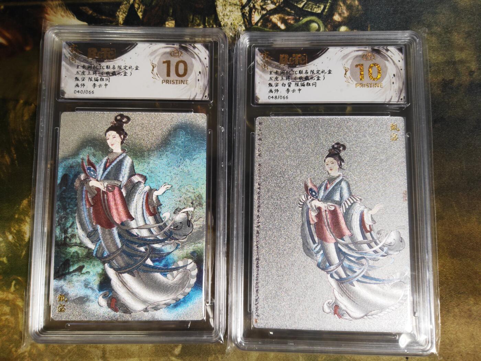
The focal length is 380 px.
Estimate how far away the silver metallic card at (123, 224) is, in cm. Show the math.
Endpoints: (129, 112), (129, 319)
True span ≈ 8.8 cm
Apparent span = 319 - 112 = 207 px
Depth = focal length × true span / apparent span = 380 × 8.8 / 207 = 16.2 cm
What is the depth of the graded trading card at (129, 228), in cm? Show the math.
Endpoints: (129, 112), (129, 320)
True span ≈ 8.9 cm
Apparent span = 320 - 112 = 208 px
Depth = focal length × true span / apparent span = 380 × 8.9 / 208 = 16.3 cm
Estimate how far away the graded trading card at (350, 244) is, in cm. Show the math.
Endpoints: (333, 116), (333, 331)
True span ≈ 8.9 cm
Apparent span = 331 - 116 = 215 px
Depth = focal length × true span / apparent span = 380 × 8.9 / 215 = 15.7 cm
